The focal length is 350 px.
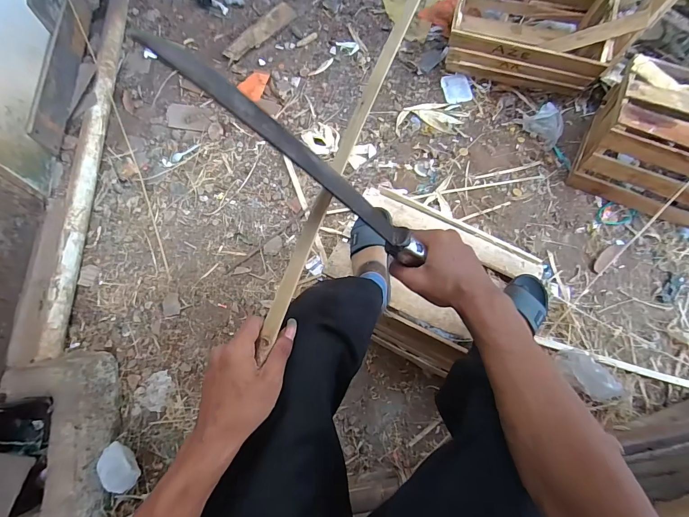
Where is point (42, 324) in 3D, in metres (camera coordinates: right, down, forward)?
(-1.080, 0.234, 1.253)

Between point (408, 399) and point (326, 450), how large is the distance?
0.883 meters

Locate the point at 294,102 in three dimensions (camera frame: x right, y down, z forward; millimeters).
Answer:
(-239, -751, 1682)

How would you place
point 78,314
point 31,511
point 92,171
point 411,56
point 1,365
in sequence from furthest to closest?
point 411,56, point 92,171, point 78,314, point 1,365, point 31,511

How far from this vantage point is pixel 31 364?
1184 millimetres

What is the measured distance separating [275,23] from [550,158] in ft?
5.014

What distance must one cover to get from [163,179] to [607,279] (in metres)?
1.872

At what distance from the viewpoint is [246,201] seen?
1.473 meters

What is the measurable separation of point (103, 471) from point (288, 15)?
2.149 m

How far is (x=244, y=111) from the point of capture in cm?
28.9

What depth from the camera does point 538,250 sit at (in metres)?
1.388

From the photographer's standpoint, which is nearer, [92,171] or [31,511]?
[31,511]

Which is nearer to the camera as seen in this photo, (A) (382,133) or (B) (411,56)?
(A) (382,133)

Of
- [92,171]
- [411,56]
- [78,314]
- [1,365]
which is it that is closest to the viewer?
[1,365]

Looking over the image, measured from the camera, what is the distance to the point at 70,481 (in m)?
1.033

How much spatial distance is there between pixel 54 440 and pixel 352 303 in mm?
1130

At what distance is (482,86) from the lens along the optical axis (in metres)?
1.706

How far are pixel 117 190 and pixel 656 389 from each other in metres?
2.200

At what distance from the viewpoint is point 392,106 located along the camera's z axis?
1.670m

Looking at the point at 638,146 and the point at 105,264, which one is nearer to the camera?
the point at 638,146

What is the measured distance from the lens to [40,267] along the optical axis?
1298 mm

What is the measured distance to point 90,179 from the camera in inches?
57.80

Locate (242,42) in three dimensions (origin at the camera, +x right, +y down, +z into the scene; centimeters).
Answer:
(-50.8, -107.9, 174.6)
